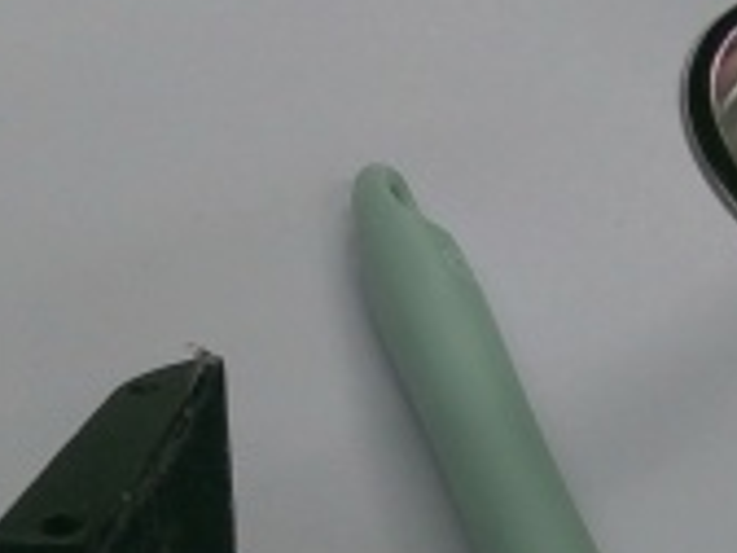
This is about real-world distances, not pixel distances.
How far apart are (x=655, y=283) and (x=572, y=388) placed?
0.137 feet

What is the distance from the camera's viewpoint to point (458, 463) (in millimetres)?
191

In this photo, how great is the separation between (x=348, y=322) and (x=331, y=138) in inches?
2.47

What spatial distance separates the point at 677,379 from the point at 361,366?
0.077 meters

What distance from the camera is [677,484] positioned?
210mm

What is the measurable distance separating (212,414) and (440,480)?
12.2cm

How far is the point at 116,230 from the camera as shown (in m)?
0.247

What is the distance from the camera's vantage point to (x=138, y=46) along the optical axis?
291 mm

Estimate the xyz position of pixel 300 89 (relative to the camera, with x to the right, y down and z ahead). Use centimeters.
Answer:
(-1.9, -5.3, 28.2)

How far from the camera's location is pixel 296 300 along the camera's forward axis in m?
0.236

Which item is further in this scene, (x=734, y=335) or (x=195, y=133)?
(x=195, y=133)

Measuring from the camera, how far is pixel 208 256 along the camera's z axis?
0.243 meters

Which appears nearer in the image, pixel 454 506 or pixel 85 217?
pixel 454 506

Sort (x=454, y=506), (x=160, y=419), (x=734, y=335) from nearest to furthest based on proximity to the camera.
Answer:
1. (x=160, y=419)
2. (x=454, y=506)
3. (x=734, y=335)

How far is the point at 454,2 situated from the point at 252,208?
0.107 meters

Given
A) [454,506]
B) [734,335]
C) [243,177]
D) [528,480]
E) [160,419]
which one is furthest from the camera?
[243,177]

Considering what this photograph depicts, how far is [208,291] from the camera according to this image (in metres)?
0.237

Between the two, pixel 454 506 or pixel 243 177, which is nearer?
pixel 454 506

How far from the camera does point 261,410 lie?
21.7 centimetres

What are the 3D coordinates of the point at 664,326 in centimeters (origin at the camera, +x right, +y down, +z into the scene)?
(7.5, 1.3, 23.7)

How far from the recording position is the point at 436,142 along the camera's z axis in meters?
0.272

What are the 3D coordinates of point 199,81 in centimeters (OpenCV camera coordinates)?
(-4.8, -5.5, 28.3)

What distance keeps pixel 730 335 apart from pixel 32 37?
214mm
